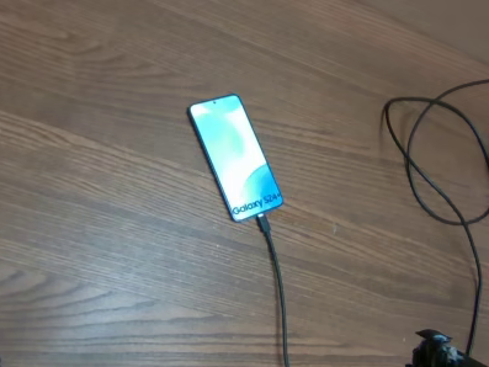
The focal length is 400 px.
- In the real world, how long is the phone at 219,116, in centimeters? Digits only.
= 15.5
